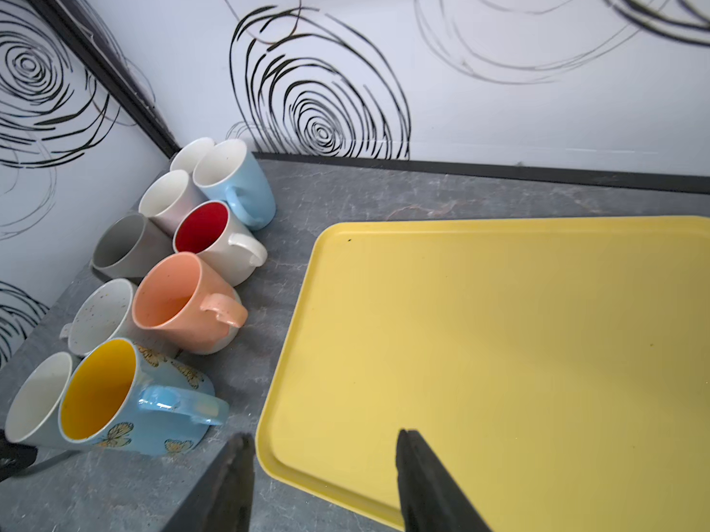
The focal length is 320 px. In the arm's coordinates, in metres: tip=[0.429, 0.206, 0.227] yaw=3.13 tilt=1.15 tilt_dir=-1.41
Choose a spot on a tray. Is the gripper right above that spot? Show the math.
Tray: at (523, 349)
Spot straight below the gripper: (416, 493)
Offset right in the image ≈ 0.108 m
Offset up in the image ≈ 0.092 m
Image right, in the arm's axes = (cos(yaw), sin(yaw)) = (cos(3.13), sin(3.13)) = (-1.000, 0.012)
Image up, in the arm's axes = (-sin(yaw), cos(yaw)) = (-0.012, -1.000)
Move = offset right * image right + offset up * image up = 0.108 * (-1.000, 0.012) + 0.092 * (-0.012, -1.000) = (-0.109, -0.091) m
New position = tip + move = (0.429, 0.206) + (-0.109, -0.091) = (0.320, 0.115) m
Length of the move = sqrt((-0.109)^2 + (-0.091)^2) = 0.142 m
Lined up (within 0.02 m)? 0.142 >= 0.02, so no
